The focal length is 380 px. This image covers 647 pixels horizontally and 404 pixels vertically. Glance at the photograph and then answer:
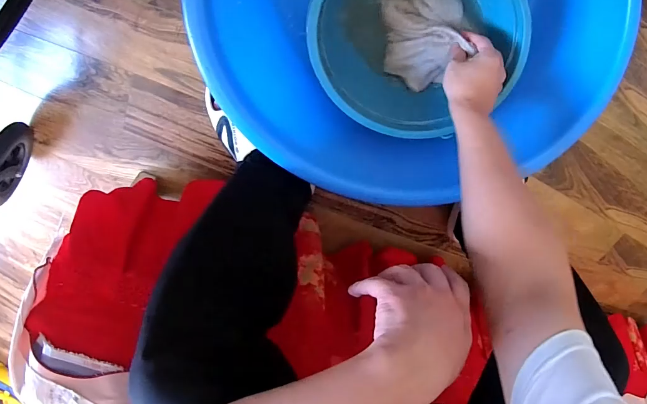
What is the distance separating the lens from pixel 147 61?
578 mm

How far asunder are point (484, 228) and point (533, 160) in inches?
9.31

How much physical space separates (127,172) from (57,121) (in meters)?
0.197

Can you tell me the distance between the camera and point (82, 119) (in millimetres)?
643

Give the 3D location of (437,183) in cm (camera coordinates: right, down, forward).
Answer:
(16.2, -2.6, 53.1)

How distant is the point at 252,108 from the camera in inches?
18.09

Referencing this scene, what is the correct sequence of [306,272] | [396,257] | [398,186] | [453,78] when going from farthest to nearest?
1. [396,257]
2. [306,272]
3. [398,186]
4. [453,78]

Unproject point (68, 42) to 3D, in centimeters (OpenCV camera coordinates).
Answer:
(-47.3, -27.7, 53.7)

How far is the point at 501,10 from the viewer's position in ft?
1.423

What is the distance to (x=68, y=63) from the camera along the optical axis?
563 millimetres

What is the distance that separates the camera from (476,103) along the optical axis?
1.321 ft

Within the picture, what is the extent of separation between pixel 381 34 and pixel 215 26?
0.820 feet

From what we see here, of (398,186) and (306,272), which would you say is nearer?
(398,186)

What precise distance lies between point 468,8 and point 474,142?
0.243m

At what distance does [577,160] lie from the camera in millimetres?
690

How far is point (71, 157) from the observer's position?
0.696 metres

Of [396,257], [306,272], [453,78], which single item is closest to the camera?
[453,78]

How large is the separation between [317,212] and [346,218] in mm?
59

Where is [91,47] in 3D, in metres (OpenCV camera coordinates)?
(-0.423, -0.265, 0.550)

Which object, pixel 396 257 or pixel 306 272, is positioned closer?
pixel 306 272

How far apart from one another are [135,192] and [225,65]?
0.330 meters

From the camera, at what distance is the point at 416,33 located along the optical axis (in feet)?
1.657
